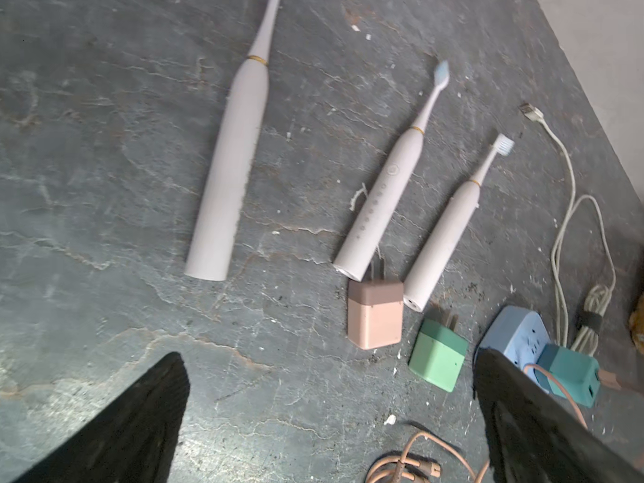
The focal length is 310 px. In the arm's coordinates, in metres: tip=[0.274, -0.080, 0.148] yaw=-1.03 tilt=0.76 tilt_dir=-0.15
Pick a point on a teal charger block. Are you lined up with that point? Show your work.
Teal charger block: pixel (438, 352)
Spot straight below the gripper: (227, 295)
Gap right in the image ~ 0.174 m
Gap up in the image ~ -0.059 m
Image right, in the arm's axes = (cos(yaw), sin(yaw)) = (cos(-1.03), sin(-1.03)) = (0.515, -0.857)
Image up, in the arm's axes = (-sin(yaw), cos(yaw)) = (0.857, 0.515)
Move = gap right * image right + gap up * image up = 0.174 * (0.515, -0.857) + (-0.059) * (0.857, 0.515) = (0.039, -0.180) m
New position = tip + move = (0.274, -0.080) + (0.039, -0.180) = (0.313, -0.260) m
Length of the move = sqrt(0.039**2 + (-0.180)**2) = 0.184 m
Lined up (within 0.02 m)? 0.184 >= 0.02, so no
